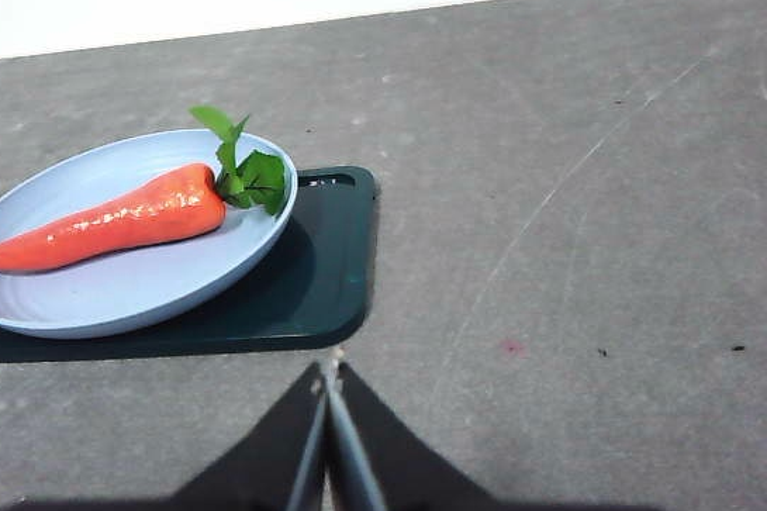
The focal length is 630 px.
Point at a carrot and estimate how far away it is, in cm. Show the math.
Location: (178, 207)
Opposite edges: (0, 270), (214, 192)
Size in the image = √((214 - 0)² + (270 - 192)²) = 228 px
Real size ≈ 12.9 cm
Depth = focal length × real size / size in the image = 630 × 12.9 / 228 = 35.6 cm
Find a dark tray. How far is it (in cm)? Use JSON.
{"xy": [303, 299], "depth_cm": 32.1}
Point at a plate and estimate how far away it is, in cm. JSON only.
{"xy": [134, 289], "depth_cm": 34.4}
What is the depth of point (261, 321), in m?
0.312
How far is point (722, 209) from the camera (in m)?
0.332
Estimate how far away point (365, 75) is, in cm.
56.8
